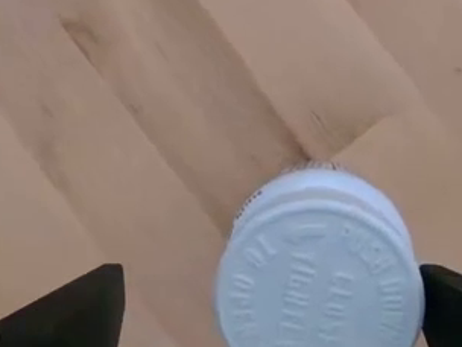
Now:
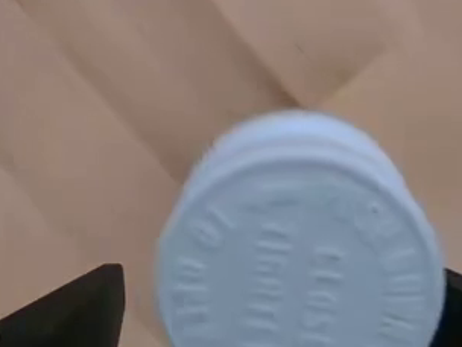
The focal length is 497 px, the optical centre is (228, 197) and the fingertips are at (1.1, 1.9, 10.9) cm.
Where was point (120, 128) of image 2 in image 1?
[165, 168]
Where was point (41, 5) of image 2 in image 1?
[109, 64]
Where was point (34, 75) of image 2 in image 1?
[97, 120]
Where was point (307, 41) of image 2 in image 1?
[321, 108]
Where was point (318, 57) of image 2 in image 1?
[331, 119]
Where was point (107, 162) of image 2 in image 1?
[150, 194]
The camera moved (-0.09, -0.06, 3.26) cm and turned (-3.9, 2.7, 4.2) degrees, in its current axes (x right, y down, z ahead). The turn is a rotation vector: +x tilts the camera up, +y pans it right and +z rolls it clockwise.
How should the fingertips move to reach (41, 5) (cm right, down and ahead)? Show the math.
Same point in image 1: (109, 64)
Lens distortion: small
Corrected for the turn = (109, 64) rotated by (3.9, -2.7, -4.2) degrees = (70, 35)
Shift in y = 35 − 5 = 30 px
Pixels from centre = 35 − 197 = -162 px
Depth = (focal length × move down − pixels from centre × move ahead) ÷ shift = (497 × (-0.06) − (-162) × 3.26) ÷ 30 = (-29.82 − (-528.12)) ÷ 30 = 498.3 ÷ 30 = 16.6 cm
Right of the camera = (x − centre x) × depth ÷ focal length = (41 − 228) × 16.6 ÷ 497 = -6.2 cm
Down from the camera = (y − centre y) × depth ÷ focal length = (5 − 197) × 16.6 ÷ 497 = -6.4 cm
Offset = (right, down, depth) − fingertips = (-6.2, -6.4, 16.6) − (1.1, 1.9, 10.9) = (-7.3, -8.3, 5.7) cm
Would closing now pinch that exact spot? no
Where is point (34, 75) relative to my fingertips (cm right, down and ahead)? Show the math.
Same point in image 1: (97, 120)
Lens distortion: small
Corrected for the turn = (97, 120) rotated by (3.9, -2.7, -4.2) degrees = (63, 95)
Shift in x = 63 − 34 = 29 px
Pixels from centre = 63 − 228 = -165 px
Depth = (focal length × move right − pixels from centre × move ahead) ÷ shift = (497 × (-0.09) − (-165) × 3.26) ÷ 29 = (-44.73 − (-537.9)) ÷ 29 = 493.17 ÷ 29 = 17.0 cm
Right of the camera = (x − centre x) × depth ÷ focal length = (34 − 228) × 17.0 ÷ 497 = -6.6 cm
Down from the camera = (y − centre y) × depth ÷ focal length = (75 − 197) × 17.0 ÷ 497 = -4.2 cm
Offset = (right, down, depth) − fingertips = (-6.6, -4.2, 17.0) − (1.1, 1.9, 10.9) = (-7.7, -6.1, 6.1) cm
Would closing now pinch that exact spot? no
